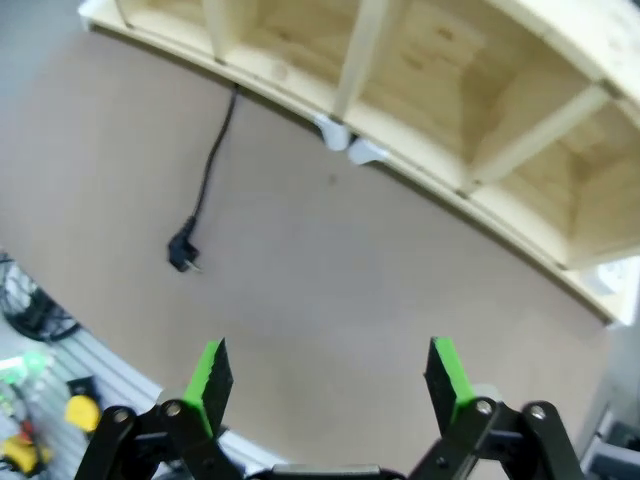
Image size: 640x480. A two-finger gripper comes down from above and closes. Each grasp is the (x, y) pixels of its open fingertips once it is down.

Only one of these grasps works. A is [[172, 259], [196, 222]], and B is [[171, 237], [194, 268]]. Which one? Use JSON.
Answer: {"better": "B", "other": "too_narrow"}

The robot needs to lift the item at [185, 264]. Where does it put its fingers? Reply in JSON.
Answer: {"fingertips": [[165, 244], [204, 243]]}

